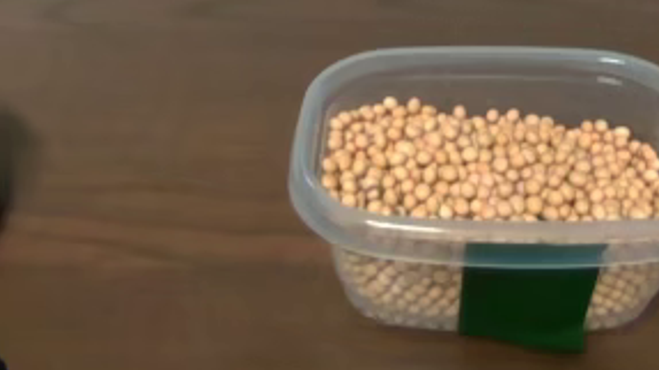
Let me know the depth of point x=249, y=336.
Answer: About 30.8 cm.
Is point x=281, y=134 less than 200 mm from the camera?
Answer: nope
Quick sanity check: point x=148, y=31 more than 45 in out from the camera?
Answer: nope
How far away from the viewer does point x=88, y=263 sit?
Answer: Approximately 34.7 cm.
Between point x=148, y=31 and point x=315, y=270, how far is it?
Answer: That's roughly 25.8 cm.
